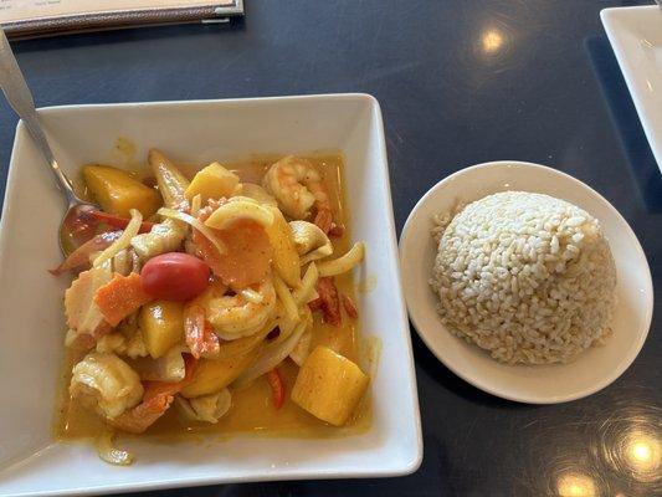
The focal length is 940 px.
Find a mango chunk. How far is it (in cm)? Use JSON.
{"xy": [329, 385], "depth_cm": 49.3}
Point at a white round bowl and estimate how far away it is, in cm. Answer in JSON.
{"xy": [477, 358], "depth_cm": 53.0}
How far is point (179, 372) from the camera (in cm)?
47.4
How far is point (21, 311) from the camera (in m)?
0.494
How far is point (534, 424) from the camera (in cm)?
52.9
